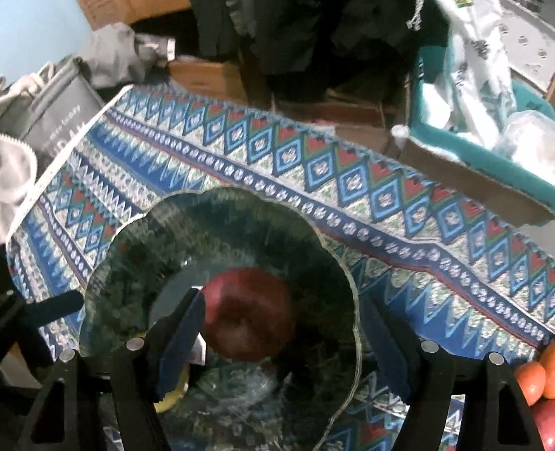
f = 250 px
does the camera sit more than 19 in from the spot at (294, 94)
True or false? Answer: true
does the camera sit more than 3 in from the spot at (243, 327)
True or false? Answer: true
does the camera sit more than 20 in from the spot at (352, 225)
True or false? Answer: false
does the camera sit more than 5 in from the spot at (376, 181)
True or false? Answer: true
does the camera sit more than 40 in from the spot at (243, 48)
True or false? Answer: false
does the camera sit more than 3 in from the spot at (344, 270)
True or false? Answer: true
